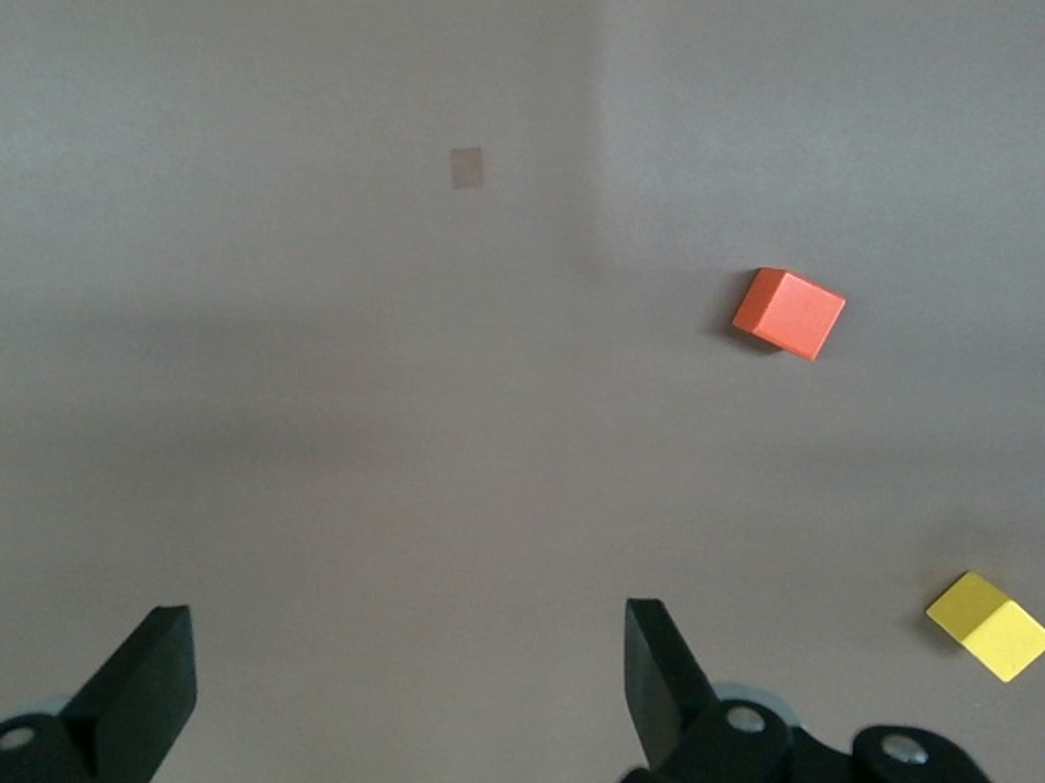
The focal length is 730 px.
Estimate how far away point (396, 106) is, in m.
0.54
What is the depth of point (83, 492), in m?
0.60
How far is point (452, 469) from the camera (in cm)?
58.5
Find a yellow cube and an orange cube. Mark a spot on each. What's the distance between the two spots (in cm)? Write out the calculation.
Yellow cube: at (989, 625), depth ≈ 54.2 cm
Orange cube: at (786, 311), depth ≈ 51.3 cm
Offset in the image plane ≈ 28.7 cm
Depth offset = 54.2 - 51.3 = 2.9 cm
Total distance = √(offset in the image plane² + depth offset²) = √(28.7² + 2.9²) = 28.8 cm
